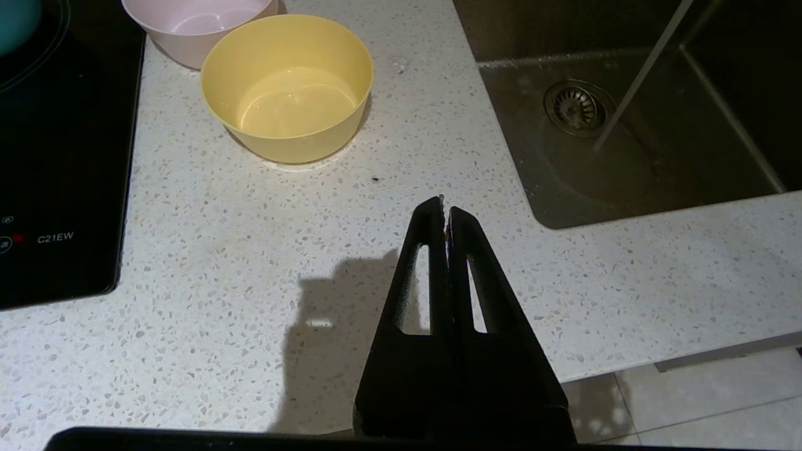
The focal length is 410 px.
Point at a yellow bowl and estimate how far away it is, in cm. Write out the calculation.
Pixel: (289, 88)
Edges: (238, 28), (349, 140)
Size in pixels = sqrt((349 - 238)^2 + (140 - 28)^2) = 158 px
True size: about 12.1 cm
Depth = focal length * true size / size in pixels = 410 * 12.1 / 158 = 31.4 cm
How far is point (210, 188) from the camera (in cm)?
29.7
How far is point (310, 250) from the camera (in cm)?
28.0
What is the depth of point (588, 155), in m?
0.62
